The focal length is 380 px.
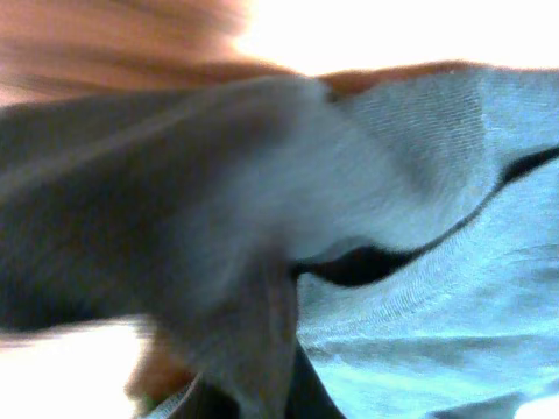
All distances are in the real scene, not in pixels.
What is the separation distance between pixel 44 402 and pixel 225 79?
132mm

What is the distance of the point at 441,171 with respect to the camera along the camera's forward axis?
0.085 m

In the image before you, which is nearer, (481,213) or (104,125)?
(104,125)

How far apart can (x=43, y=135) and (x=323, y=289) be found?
0.243ft

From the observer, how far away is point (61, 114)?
2.57 inches

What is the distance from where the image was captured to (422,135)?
0.080 metres

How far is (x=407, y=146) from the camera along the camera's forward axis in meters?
0.081

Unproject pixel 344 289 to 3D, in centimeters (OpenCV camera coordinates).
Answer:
(1.8, 2.2, 10.5)

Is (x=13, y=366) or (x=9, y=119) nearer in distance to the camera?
(x=9, y=119)

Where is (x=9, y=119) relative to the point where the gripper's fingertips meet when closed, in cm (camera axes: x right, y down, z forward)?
(-4.2, -5.0, -3.1)

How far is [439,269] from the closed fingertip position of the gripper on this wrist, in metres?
0.054

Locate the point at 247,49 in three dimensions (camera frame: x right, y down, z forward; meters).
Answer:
(-0.006, -0.028, 0.066)

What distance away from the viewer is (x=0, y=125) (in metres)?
0.065

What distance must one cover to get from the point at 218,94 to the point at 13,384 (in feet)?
0.397

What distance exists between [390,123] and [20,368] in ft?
0.422

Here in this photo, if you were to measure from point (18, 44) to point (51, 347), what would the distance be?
3.42 inches

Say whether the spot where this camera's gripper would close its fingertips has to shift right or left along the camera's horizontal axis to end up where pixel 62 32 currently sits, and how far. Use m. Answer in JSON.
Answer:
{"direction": "left", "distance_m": 0.029}

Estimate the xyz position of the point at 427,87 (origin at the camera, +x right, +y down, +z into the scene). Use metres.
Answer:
(0.029, -0.024, 0.076)

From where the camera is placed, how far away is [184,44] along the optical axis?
6.3 cm

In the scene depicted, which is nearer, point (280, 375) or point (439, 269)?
point (280, 375)

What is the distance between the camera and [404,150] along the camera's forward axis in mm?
81

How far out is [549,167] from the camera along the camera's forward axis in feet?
0.306

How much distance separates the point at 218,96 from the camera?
6.7 centimetres

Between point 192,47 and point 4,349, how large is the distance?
0.105 m
